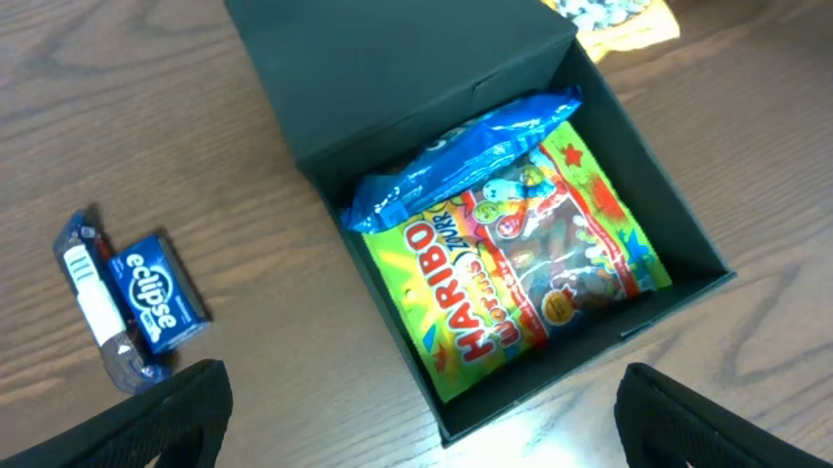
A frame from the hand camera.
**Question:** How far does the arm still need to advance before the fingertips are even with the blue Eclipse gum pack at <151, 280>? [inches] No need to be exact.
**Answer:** 7 in.

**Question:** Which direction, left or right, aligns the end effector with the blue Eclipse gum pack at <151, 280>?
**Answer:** Left.

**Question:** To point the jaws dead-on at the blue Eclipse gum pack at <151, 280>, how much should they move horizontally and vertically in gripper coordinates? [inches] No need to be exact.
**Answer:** Left 8 in; down 4 in.

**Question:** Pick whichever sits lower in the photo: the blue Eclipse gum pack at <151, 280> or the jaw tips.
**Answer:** The jaw tips.

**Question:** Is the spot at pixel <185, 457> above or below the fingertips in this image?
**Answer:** Below.

